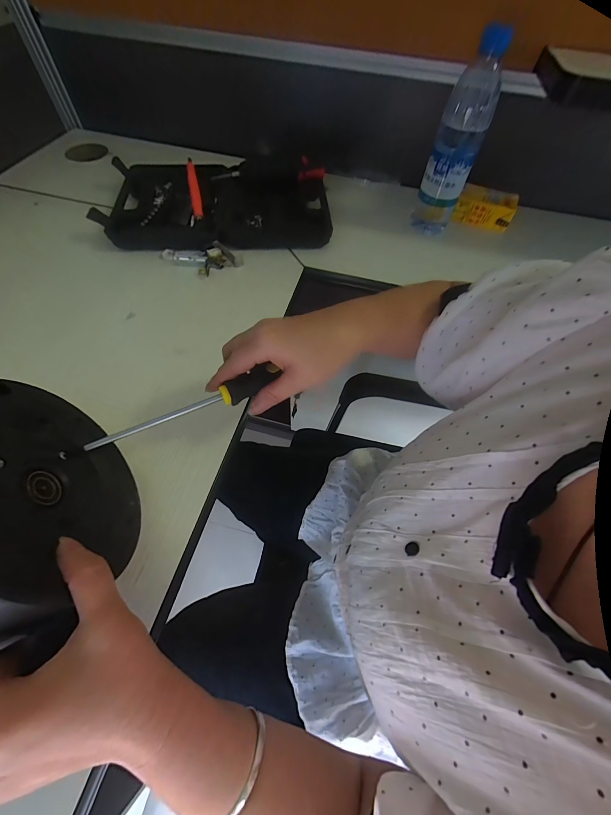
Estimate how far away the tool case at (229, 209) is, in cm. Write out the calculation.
Edges: (86, 214), (331, 217)
Physical size ≈ 40.7 cm
Size in pixels = √((331 - 86)² + (217 - 214)²) = 245 px
Focal length ≈ 310 px
Depth = focal length · physical size / size in pixels = 310 · 40.7 / 245 = 51.5 cm
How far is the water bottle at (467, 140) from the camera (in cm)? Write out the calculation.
Edges: (504, 23), (422, 230)
Physical size ≈ 31.3 cm
Size in pixels = √((504 - 422)² + (230 - 23)²) = 223 px
Depth = focal length · physical size / size in pixels = 310 · 31.3 / 223 = 43.5 cm
